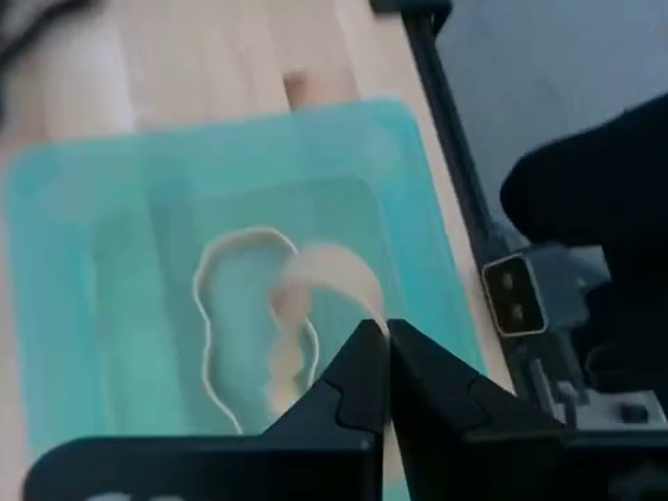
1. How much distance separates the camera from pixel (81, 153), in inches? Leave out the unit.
7.6
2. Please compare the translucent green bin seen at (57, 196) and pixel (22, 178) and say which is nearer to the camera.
pixel (22, 178)
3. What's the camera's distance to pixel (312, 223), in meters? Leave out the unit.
0.256
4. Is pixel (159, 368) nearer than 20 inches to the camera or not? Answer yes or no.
Yes.
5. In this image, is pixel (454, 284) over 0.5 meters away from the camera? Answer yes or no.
No.
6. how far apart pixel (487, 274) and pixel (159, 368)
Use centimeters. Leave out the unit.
18.4
